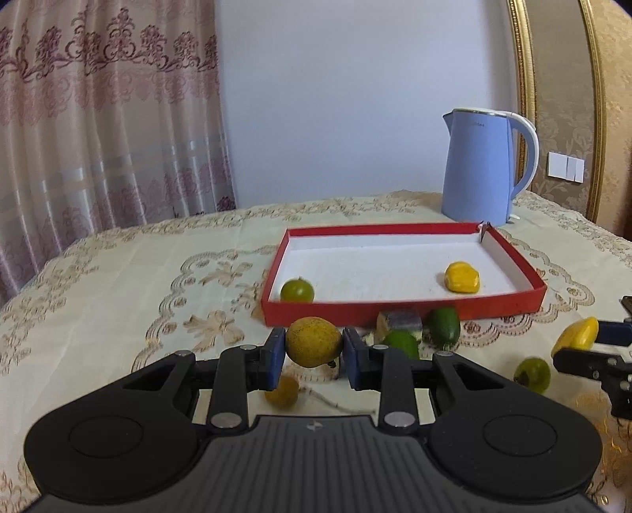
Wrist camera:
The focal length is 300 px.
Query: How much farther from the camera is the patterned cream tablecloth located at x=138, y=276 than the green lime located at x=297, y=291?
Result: 0.105m.
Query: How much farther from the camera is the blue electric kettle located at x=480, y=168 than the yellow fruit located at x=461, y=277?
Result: 0.159m.
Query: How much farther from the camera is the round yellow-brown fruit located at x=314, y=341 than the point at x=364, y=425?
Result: 0.071m.
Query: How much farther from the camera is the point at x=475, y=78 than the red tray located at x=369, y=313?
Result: 0.548m.
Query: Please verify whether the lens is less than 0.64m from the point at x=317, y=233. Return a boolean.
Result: True
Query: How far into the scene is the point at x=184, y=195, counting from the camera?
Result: 1.147m.
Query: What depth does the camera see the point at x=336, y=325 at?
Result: 0.280m.
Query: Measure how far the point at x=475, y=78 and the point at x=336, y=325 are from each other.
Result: 1.085m.
